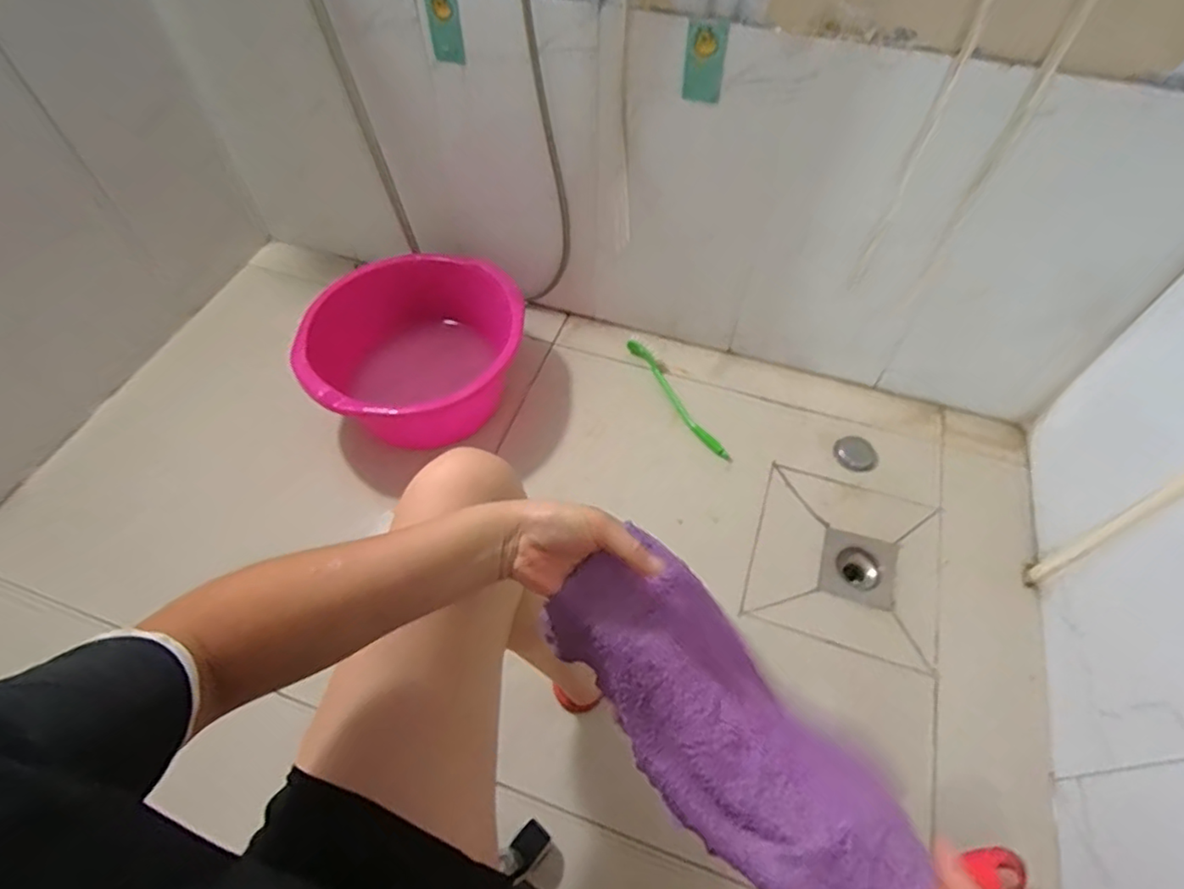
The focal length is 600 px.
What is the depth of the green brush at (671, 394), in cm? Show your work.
Edges: (631, 338), (724, 460)
Real size across the view ≈ 31.7 cm
Apparent size = √((724 − 631)² + (460 − 338)²) = 153 px
Distance from the camera = focal length × real size ÷ apparent size = 600 × 31.7 ÷ 153 = 124.3 cm
